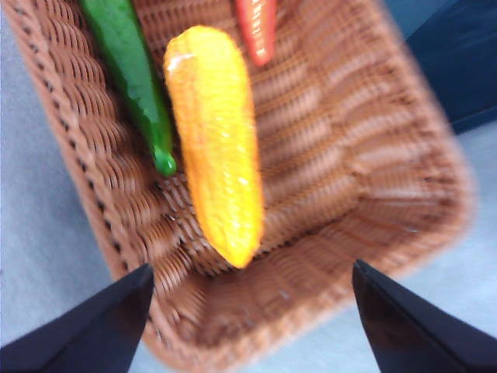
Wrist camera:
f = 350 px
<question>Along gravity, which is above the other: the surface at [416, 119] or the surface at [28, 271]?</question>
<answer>The one that's higher is the surface at [416, 119].</answer>
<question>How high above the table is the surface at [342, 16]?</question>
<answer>Measured up from the table, the surface at [342, 16] is at 1.7 inches.</answer>
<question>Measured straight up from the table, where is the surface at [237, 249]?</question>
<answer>Measured up from the table, the surface at [237, 249] is at 1.9 inches.</answer>
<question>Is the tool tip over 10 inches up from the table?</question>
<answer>no</answer>
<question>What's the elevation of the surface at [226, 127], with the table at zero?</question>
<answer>Measured up from the table, the surface at [226, 127] is at 2.2 inches.</answer>
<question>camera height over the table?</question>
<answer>The camera is 9.6 inches above the table.</answer>
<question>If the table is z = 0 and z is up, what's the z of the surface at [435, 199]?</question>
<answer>Measured up from the table, the surface at [435, 199] is at 2.0 inches.</answer>
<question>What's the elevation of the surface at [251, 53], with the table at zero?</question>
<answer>The surface at [251, 53] is 0.6 inches above the table.</answer>
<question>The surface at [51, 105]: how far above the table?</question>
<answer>The surface at [51, 105] is 2.4 inches above the table.</answer>
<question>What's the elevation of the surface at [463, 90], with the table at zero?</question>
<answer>The surface at [463, 90] is 0.0 inches above the table.</answer>
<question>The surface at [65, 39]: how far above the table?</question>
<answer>The surface at [65, 39] is 1.8 inches above the table.</answer>
